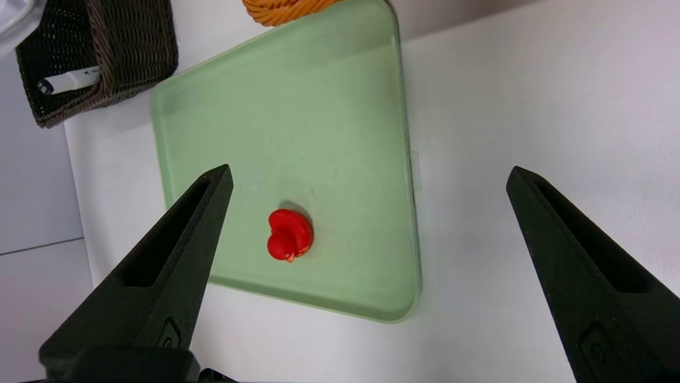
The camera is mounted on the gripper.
Okay, the surface at <441, 44> versus the surface at <310, 179>: which one's closer to the camera? Reply in plain English.
The closer one is the surface at <441, 44>.

Okay, the surface at <234, 40> versus the surface at <568, 300>: which one's closer to the camera? Reply in plain English.
The closer one is the surface at <568, 300>.

Okay, the surface at <433, 224> versus the surface at <196, 264>: which one's closer to the camera? Reply in plain English.
The closer one is the surface at <196, 264>.

From the viewpoint of this shot, is the surface at <4, 307> under 1 m away?
Yes

